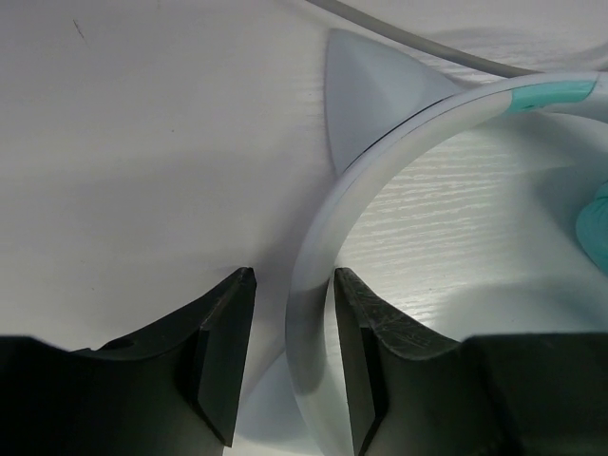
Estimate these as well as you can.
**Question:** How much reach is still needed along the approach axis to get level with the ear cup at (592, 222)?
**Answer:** about 0.5 in

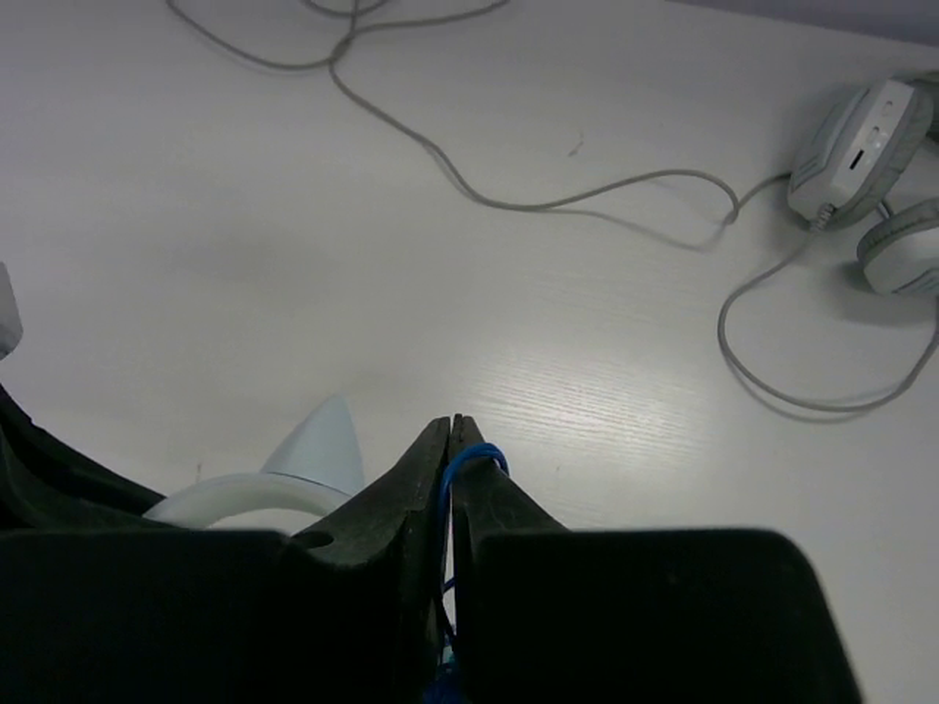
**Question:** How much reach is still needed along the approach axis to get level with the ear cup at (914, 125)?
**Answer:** about 11.4 in

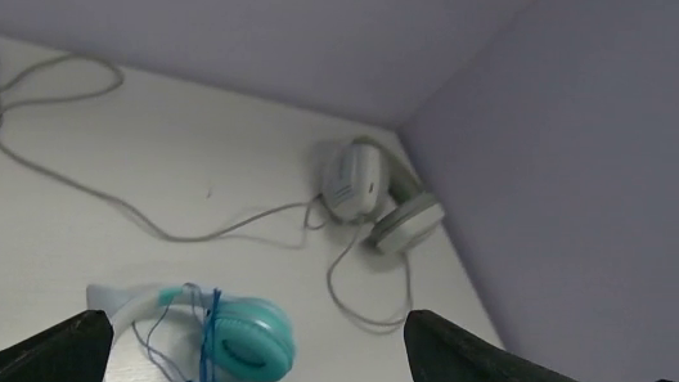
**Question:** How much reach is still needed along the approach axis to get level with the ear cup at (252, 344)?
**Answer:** about 5.5 in

